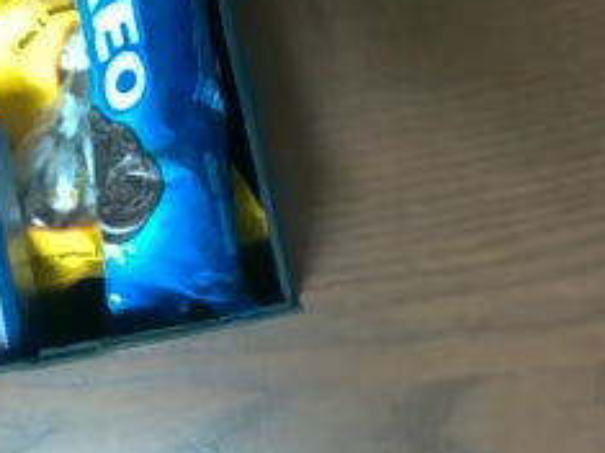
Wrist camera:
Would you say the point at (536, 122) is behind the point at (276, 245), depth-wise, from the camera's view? yes
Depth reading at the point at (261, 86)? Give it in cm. around 32.9 cm
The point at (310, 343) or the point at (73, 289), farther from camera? the point at (310, 343)
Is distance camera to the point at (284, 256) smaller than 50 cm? yes
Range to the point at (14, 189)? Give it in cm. around 26.8 cm
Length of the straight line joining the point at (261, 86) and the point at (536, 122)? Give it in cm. around 10.6 cm
